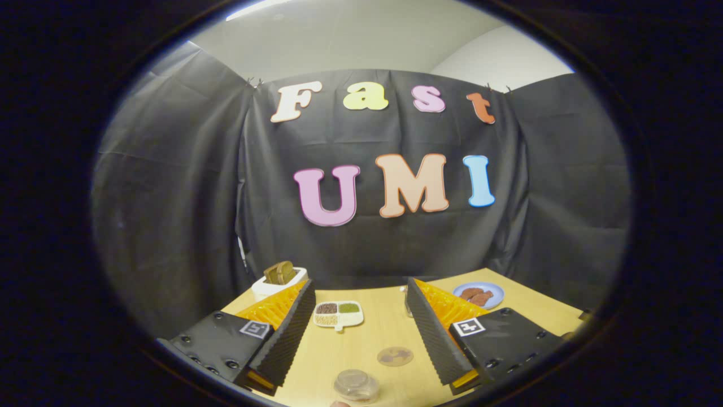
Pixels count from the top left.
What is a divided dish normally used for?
Keeping different foods separate
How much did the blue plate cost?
The photo can't show what the plate cost.
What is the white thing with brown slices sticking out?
A toaster
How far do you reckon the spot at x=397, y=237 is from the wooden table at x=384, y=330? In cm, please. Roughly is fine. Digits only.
45
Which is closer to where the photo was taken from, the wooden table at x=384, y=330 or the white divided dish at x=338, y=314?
wooden table
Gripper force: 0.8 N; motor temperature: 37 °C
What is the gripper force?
0.8 N
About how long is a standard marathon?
About 42 kilometres
